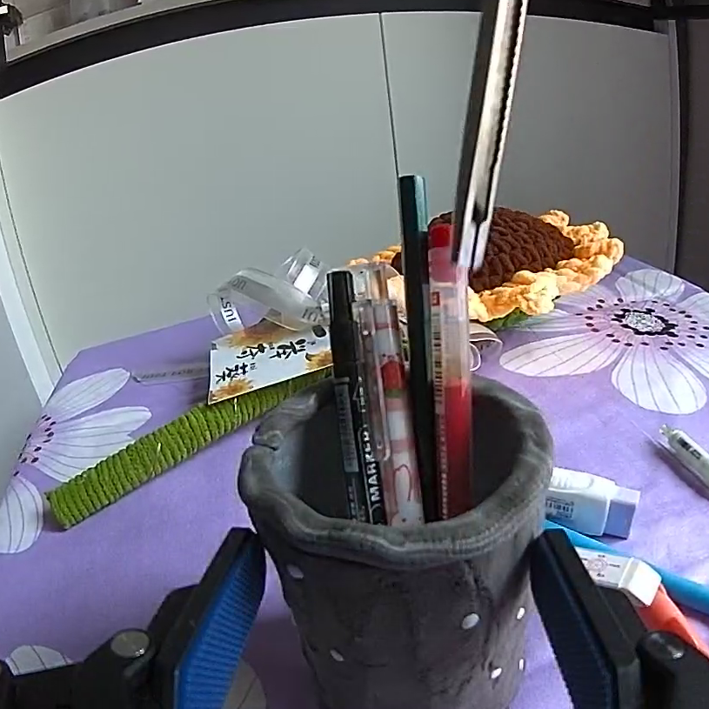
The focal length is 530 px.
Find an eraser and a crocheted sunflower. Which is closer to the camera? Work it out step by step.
Eraser: pixel (593, 504), depth ≈ 20.6 cm
Crocheted sunflower: pixel (541, 254), depth ≈ 34.9 cm
Depths: 20.6 < 34.9
Closer to the camera: eraser
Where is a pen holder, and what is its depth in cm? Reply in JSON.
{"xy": [402, 585], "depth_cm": 9.8}
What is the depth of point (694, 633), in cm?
16.2
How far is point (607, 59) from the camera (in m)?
0.68
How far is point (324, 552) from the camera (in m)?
0.10
